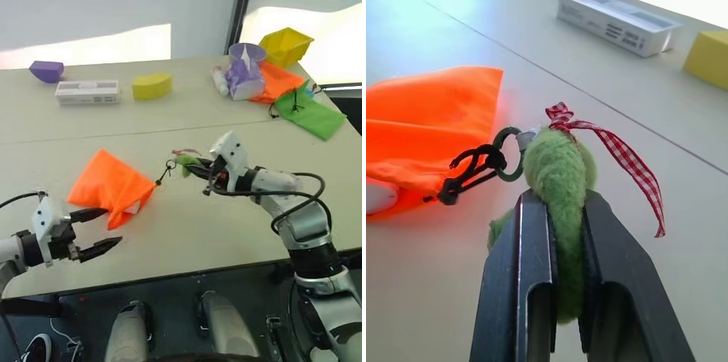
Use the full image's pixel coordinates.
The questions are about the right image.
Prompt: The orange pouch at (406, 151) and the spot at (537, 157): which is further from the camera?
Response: The orange pouch at (406, 151)

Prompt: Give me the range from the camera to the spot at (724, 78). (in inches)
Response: ~15.3in

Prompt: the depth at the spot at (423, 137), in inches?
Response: ~7.6in

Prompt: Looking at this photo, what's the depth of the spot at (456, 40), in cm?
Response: ~40.9cm

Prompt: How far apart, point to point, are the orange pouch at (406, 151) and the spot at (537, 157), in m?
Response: ~0.133m

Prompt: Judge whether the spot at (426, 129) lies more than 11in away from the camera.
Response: No

